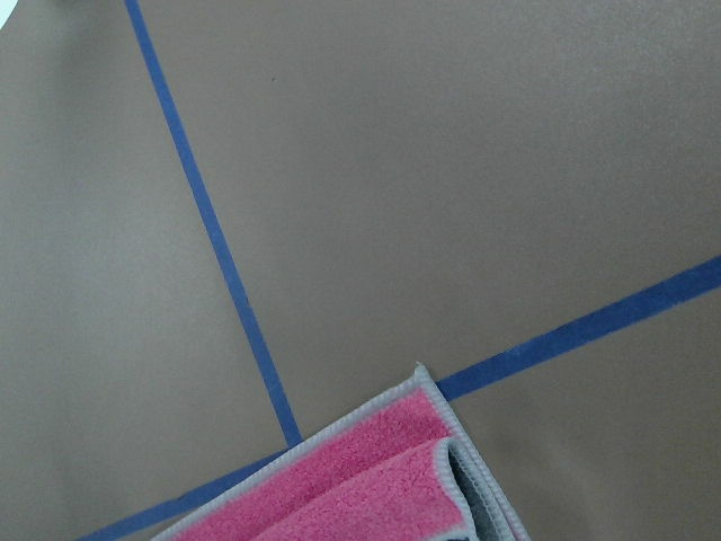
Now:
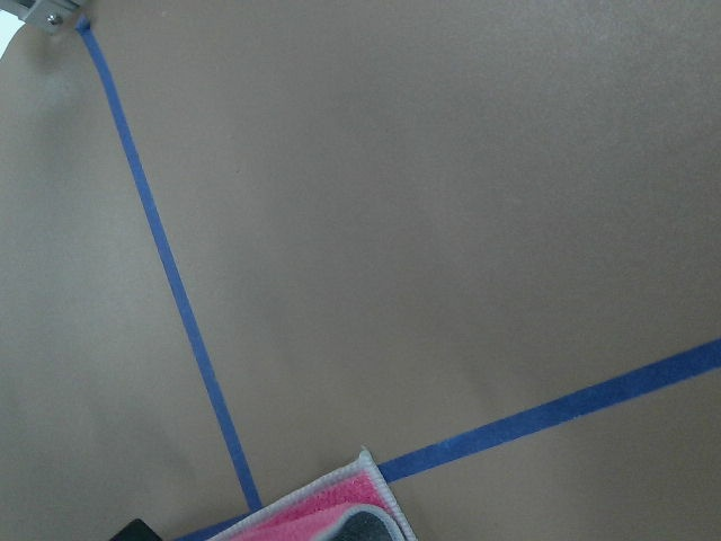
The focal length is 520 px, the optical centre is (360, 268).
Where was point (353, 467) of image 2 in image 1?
[407, 385]
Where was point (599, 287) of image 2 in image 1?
[699, 155]
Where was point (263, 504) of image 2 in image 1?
[302, 436]
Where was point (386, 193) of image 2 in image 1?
[443, 81]
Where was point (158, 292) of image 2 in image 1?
[186, 218]
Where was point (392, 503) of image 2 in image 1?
[453, 422]
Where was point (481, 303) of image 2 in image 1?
[556, 189]
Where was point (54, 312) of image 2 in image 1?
[74, 253]
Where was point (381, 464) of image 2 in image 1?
[440, 381]
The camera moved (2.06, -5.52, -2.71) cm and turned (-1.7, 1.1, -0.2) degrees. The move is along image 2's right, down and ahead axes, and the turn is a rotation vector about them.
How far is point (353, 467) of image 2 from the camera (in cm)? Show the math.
In image 1: (407, 385)
Lens distortion: small
Corrected for the turn = (407, 385) rotated by (1.7, -1.1, 0.2) degrees = (396, 369)
Shift in y = 369 - 467 = -98 px
Pixels from centre = 369 - 268 = 101 px
Depth = (focal length × move down - pixels from centre × move ahead) / shift = (520 × (-5.52) - 101 × (-2.71)) / (-98) = (-2870.4 - (-273.71)) / (-98) = -2596.69 / (-98) = 26.5 cm
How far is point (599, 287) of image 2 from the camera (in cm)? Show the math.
In image 1: (699, 155)
Lens distortion: small
Corrected for the turn = (699, 155) rotated by (1.7, -1.1, 0.2) degrees = (688, 141)
Shift in y = 141 - 287 = -146 px
Pixels from centre = 141 - 268 = -127 px
Depth = (focal length × move down - pixels from centre × move ahead) / shift = (520 × (-5.52) - (-127) × (-2.71)) / (-146) = (-2870.4 - 344.17) / (-146) = -3214.57 / (-146) = 22.0 cm
